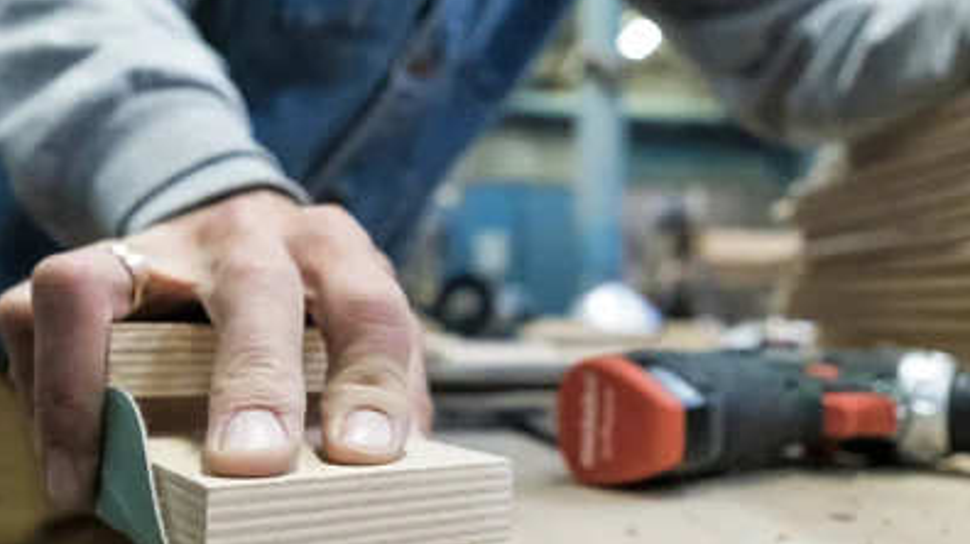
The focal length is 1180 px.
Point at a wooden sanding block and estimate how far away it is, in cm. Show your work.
Location: (273, 506)
Opposite edges: (106, 437), (503, 535)
Size in the image = sqrt((503 - 106)**2 + (535 - 437)**2) = 409 px
True size ~ 9.9 cm
Distance from the camera = focal length * true size / size in the image = 1180 * 9.9 / 409 = 28.6 cm
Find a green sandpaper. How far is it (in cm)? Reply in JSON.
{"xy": [131, 479], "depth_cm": 30.0}
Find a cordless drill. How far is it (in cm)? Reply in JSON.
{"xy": [804, 410], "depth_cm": 44.8}
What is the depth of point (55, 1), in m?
0.43
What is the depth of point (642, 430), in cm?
40.1
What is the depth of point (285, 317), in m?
0.32
